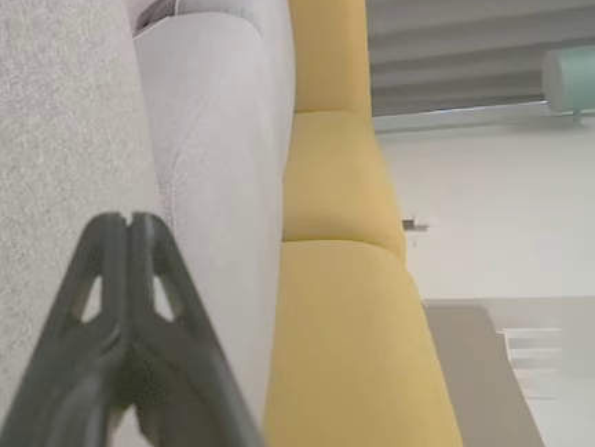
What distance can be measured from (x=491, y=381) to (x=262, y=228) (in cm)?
94.8

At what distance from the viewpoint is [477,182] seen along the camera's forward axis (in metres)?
2.947

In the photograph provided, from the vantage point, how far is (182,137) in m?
0.737

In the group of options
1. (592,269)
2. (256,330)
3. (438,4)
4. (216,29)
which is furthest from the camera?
(438,4)

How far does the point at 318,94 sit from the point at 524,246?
1009 mm

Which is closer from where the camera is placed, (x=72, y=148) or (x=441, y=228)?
(x=72, y=148)

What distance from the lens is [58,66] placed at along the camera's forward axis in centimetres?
24.6

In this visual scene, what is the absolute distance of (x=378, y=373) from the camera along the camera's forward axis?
1329 millimetres

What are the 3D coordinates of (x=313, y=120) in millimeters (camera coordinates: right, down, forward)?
(57, -411, 2771)

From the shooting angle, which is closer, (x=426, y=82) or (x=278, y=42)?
(x=278, y=42)

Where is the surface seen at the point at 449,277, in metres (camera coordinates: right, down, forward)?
(0.444, 0.161, 2.243)

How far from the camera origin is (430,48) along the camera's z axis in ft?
12.237

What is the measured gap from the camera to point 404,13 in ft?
11.972

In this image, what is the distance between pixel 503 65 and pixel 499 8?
0.960 feet

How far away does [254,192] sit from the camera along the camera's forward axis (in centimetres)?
102.6

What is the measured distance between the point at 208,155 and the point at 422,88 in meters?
3.196

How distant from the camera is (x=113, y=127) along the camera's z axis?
0.312 metres

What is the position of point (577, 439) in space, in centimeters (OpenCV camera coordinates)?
(70.2, 55.3, 199.2)

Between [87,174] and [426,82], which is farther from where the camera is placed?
[426,82]

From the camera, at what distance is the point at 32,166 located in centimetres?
21.8

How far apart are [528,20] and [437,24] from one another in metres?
0.428

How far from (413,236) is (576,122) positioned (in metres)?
1.454

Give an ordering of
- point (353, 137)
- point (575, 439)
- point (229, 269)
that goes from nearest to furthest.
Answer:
point (229, 269) < point (575, 439) < point (353, 137)
